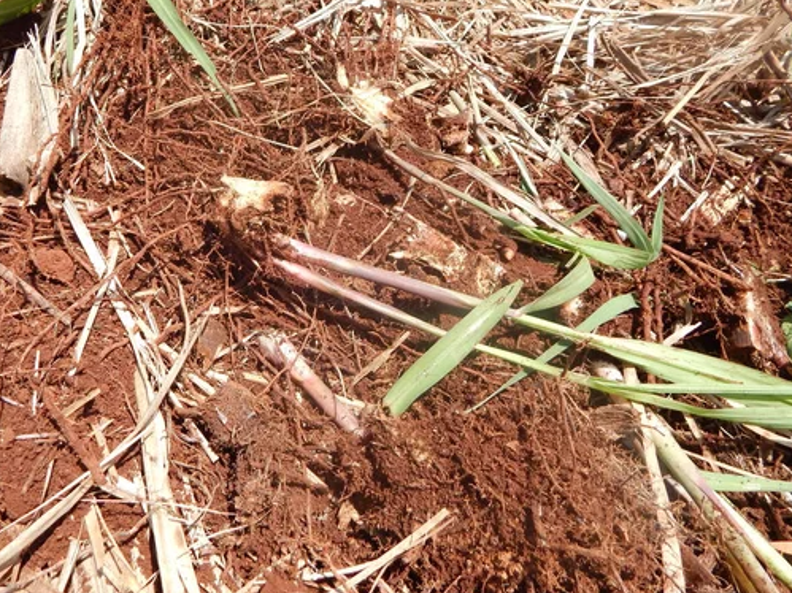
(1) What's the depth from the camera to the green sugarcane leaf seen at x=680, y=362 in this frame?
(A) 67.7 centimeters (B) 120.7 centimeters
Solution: (A)
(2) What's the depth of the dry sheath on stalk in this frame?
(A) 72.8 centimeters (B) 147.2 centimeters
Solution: (A)
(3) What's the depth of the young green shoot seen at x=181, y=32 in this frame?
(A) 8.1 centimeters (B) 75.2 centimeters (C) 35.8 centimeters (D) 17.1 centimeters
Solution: (B)
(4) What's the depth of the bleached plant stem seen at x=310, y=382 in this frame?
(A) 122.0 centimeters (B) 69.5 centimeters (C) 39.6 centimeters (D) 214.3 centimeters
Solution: (B)
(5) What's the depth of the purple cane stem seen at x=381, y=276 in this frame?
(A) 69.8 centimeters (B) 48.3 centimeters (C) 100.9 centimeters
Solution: (A)
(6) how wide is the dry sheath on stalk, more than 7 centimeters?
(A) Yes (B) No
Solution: (B)
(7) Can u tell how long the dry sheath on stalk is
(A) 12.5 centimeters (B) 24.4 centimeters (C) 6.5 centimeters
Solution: (A)
